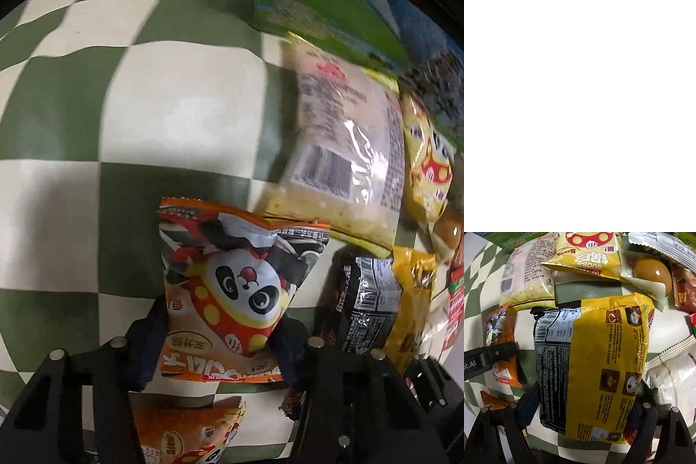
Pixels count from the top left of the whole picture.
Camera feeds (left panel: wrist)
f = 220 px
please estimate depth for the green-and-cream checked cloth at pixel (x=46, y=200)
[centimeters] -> 8.7 cm.
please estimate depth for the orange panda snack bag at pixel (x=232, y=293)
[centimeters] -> 8.5 cm.
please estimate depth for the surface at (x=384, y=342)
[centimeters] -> 10.3 cm.
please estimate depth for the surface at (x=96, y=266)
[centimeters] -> 10.3 cm.
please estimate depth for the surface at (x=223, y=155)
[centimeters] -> 10.7 cm.
